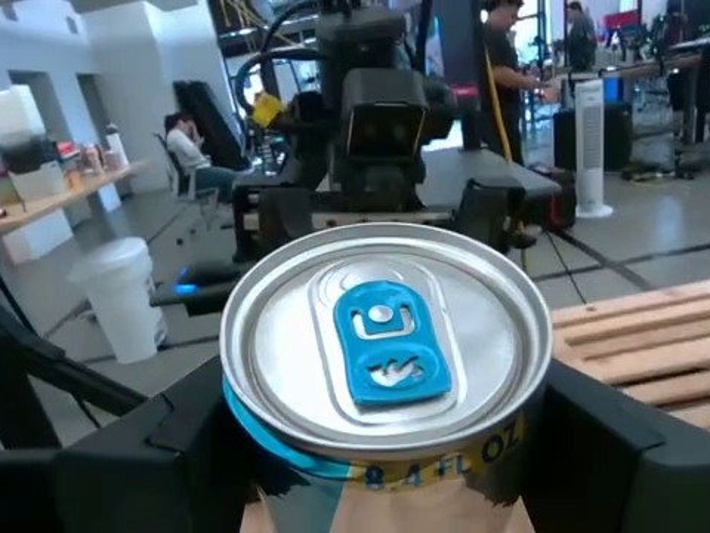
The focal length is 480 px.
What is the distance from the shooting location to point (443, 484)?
6.5 cm

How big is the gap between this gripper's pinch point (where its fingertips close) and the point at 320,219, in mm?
191

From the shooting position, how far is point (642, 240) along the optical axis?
2.89 m

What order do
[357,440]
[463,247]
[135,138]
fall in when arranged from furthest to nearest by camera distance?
1. [135,138]
2. [463,247]
3. [357,440]

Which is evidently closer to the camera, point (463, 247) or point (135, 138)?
point (463, 247)

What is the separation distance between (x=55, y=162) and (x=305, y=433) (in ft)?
8.50

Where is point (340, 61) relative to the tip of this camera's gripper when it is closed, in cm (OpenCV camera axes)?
(-1.5, -15.9, 21.7)

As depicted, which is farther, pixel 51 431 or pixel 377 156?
pixel 51 431

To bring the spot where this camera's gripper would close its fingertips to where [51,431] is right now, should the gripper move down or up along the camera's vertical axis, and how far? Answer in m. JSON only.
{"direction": "down", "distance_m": 0.142}

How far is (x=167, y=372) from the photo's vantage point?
7.800 ft

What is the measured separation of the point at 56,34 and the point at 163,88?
4.017 ft

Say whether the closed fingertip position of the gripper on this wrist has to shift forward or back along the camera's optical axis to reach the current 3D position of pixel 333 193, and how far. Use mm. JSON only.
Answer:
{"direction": "forward", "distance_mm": 193}

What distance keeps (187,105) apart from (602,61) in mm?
3702

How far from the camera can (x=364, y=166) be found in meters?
0.30

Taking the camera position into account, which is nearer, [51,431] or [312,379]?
[312,379]

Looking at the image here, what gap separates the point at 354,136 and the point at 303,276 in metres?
0.22

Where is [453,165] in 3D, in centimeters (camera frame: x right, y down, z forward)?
(22.9, -23.8, 113.5)

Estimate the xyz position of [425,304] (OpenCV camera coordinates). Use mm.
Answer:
(11, 6, 79)

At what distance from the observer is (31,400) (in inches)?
16.96

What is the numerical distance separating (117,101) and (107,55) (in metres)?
0.46

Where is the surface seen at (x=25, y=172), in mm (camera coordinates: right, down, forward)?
(-1478, -422, 2068)

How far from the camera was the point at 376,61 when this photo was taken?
0.33 metres

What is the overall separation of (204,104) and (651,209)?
3.49 metres

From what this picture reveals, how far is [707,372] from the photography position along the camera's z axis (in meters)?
0.31

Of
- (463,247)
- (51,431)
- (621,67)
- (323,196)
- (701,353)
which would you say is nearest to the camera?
(463,247)

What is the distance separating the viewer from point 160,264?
349.7 centimetres

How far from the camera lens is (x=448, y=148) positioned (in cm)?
134.6
